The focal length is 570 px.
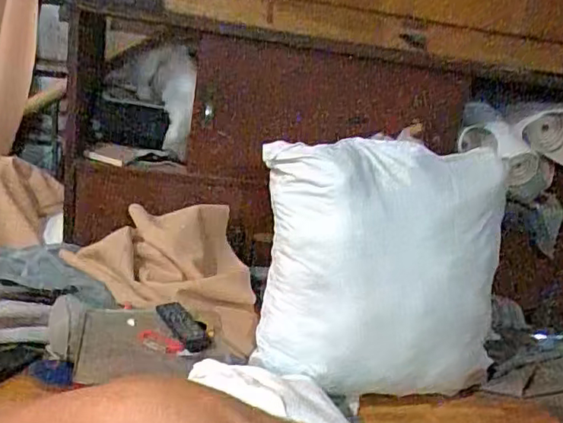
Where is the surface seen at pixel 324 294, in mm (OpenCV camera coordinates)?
(88, 169, 1161)

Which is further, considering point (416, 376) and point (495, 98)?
point (495, 98)

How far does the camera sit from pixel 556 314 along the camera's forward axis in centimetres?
165.4

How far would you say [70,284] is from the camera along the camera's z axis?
1.260m

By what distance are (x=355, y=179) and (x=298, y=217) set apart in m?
0.142

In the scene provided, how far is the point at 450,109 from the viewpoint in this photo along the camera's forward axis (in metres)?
1.483

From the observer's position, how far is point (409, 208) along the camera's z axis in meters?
1.129

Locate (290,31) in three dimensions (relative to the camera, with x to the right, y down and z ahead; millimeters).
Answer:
(12, -252, 798)

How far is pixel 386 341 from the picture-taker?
120.1 cm

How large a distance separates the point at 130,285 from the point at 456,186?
73.2cm

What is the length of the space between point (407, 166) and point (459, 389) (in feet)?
1.855

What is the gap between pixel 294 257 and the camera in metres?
1.179

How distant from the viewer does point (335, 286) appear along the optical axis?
1.148 meters

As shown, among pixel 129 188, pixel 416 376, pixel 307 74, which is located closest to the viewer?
pixel 307 74

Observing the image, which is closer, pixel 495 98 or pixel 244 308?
pixel 244 308

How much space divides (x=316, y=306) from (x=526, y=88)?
2.641ft

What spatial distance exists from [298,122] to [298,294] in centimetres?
36.0

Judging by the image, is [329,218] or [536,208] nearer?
[329,218]

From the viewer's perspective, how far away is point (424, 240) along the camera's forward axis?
1.137m

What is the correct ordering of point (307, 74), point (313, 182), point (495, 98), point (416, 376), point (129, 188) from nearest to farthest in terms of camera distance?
point (307, 74) < point (313, 182) < point (416, 376) < point (495, 98) < point (129, 188)

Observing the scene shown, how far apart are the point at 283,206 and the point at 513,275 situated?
0.922m

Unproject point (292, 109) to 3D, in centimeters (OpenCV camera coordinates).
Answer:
(2.2, -20.4, 114.1)

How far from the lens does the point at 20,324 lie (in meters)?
1.253
